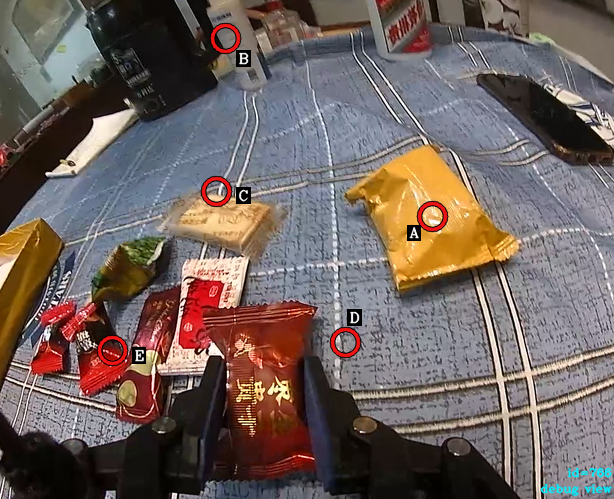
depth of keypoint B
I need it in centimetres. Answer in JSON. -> {"value_cm": 32.5}
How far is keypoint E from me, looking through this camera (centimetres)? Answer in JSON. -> {"value_cm": 14.6}
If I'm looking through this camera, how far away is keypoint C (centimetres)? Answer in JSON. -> {"value_cm": 23.1}
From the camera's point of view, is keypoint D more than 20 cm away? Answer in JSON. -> {"value": false}
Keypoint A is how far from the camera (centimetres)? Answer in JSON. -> {"value_cm": 13.5}
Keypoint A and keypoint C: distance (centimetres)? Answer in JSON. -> {"value_cm": 16.0}
